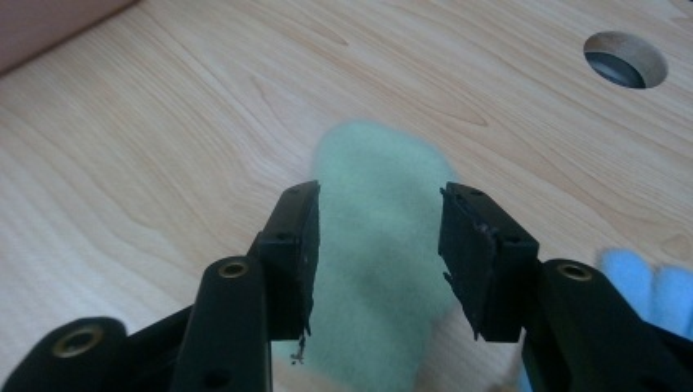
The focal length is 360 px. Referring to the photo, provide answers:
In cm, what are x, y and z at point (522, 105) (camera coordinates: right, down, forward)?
(10.1, -5.2, 20.3)

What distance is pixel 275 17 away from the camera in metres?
0.231

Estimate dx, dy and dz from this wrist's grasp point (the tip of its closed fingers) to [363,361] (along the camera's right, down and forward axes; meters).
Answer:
(-0.002, 0.053, 0.015)

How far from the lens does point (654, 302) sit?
0.481 feet

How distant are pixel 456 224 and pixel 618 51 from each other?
221 mm

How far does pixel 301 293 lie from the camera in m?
0.077

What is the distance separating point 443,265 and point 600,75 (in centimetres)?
16.4

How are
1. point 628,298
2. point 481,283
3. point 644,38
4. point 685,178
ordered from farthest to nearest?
point 644,38
point 685,178
point 628,298
point 481,283

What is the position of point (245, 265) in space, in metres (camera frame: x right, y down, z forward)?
(-0.020, 0.014, 0.071)

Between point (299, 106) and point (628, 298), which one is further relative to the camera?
point (299, 106)

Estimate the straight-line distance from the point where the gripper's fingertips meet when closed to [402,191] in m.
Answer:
0.062

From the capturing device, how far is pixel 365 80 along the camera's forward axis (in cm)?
20.8

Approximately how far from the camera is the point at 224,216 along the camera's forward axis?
169 mm

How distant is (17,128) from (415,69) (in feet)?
0.729

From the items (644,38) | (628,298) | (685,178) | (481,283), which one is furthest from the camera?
(644,38)

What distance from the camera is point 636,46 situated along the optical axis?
227 mm

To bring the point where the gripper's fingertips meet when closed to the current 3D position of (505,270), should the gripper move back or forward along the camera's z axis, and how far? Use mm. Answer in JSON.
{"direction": "back", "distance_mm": 39}

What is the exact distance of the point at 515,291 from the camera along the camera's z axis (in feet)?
0.244

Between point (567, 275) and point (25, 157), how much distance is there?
237mm

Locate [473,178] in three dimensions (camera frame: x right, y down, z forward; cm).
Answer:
(6.5, -0.9, 18.1)

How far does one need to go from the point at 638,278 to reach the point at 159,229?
0.215 meters

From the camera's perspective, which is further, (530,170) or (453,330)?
(530,170)

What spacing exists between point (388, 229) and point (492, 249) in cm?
9.1

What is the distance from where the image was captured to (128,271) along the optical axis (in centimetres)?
15.6

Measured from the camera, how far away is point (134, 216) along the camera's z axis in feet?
0.550

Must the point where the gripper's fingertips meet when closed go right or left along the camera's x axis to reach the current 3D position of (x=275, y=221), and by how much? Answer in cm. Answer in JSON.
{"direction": "left", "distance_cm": 2.5}

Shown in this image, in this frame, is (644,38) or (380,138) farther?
(644,38)
